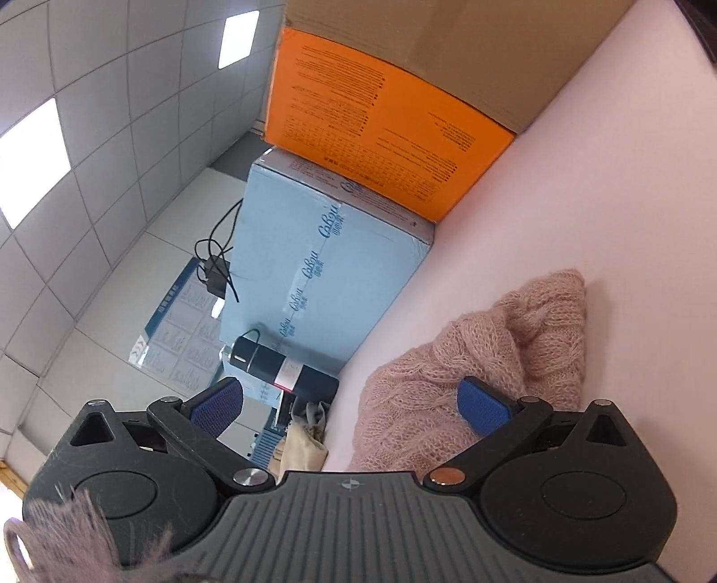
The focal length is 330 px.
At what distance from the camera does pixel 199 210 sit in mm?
3224

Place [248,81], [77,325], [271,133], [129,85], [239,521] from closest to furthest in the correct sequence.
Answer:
[239,521] < [271,133] < [129,85] < [77,325] < [248,81]

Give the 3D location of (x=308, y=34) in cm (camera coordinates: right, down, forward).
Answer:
(-4.3, -28.5, 27.4)

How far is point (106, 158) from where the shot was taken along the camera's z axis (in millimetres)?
1851

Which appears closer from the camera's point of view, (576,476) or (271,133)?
(576,476)

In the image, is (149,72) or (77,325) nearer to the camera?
(149,72)

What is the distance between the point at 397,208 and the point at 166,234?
10.455 feet

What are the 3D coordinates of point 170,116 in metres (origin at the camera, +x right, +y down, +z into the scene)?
(-1.589, -1.639, 2.354)

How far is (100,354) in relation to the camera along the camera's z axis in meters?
2.224

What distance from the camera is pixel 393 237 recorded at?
45.8 cm

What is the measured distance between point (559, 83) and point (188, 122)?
11.191 feet

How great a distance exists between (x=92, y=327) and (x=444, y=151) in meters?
3.079

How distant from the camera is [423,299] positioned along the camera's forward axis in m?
0.400

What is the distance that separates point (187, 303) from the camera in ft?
8.884

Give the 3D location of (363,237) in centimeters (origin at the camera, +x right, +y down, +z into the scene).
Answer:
(2.0, -8.9, 46.7)

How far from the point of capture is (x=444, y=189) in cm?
41.2

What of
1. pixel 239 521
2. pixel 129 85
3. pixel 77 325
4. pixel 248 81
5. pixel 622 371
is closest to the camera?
pixel 239 521

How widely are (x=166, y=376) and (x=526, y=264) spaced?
2734 millimetres

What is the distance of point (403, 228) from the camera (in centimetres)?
45.0

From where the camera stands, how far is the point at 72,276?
202.1 cm

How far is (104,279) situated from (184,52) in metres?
2.138

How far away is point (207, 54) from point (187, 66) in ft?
0.951

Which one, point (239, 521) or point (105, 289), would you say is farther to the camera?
point (105, 289)
